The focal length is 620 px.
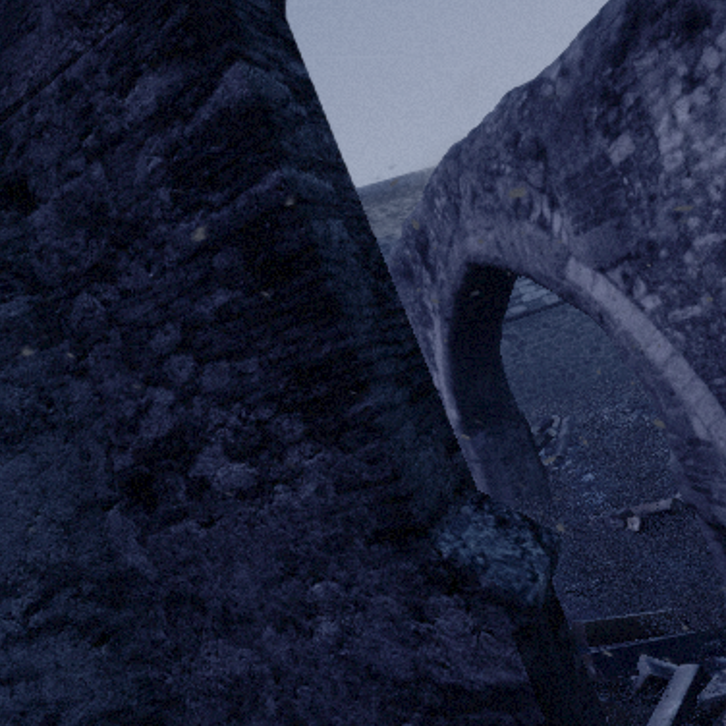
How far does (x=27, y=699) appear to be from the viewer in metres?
2.67

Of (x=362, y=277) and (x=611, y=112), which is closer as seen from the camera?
(x=362, y=277)

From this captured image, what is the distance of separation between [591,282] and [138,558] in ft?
12.7

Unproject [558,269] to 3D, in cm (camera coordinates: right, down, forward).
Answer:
(157, -79, 535)

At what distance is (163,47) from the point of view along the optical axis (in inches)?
91.2

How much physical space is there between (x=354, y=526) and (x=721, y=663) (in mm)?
4034

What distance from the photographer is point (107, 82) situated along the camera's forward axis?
2.45 m

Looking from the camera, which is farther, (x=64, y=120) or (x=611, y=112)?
(x=611, y=112)

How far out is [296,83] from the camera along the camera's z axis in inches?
102

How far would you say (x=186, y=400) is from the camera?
8.35 feet

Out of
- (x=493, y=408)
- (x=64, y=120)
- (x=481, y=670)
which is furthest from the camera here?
(x=493, y=408)

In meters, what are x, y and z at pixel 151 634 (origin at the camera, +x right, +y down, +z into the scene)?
(-0.98, 1.23, 2.76)

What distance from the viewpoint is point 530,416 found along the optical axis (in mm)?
15852

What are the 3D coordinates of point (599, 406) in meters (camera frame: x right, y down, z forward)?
(5.53, 0.99, 15.87)

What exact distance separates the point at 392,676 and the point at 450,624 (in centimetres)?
33

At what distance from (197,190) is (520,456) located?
771cm

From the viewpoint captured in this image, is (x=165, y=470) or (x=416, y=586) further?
(x=165, y=470)

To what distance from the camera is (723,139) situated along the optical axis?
353cm

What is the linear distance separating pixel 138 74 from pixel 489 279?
226 inches

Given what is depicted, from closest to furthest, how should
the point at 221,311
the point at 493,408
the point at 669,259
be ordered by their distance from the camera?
the point at 221,311, the point at 669,259, the point at 493,408

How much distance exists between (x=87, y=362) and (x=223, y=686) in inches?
60.7

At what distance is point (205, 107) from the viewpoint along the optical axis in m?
2.29

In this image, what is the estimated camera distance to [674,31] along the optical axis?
358 centimetres
